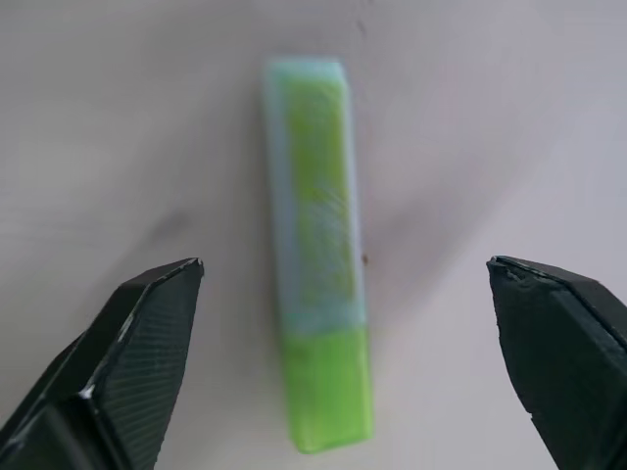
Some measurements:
Q1. Please compute the straight-line distance between point x=339, y=319 and the light-green highlighter located at x=319, y=255. Roughly is fine.
A1. 2 centimeters

Q2. Need the closer of point x=420, y=332 and point x=162, y=177 to the camera.
A2. Point x=162, y=177

Q3. Report the depth value at the light-green highlighter located at x=319, y=255. Roughly is fine.
A3. 10 centimeters

Q4. Given point x=499, y=321 and point x=125, y=329, return the one farther from the camera.
A4. Point x=499, y=321

Q5. How far is point x=49, y=279 from me, looking through this camera? Roughly is fine.
A5. 9 centimeters

Q6. distance from point x=125, y=329 to point x=499, y=321? Roughly is fine.
A6. 8 centimeters

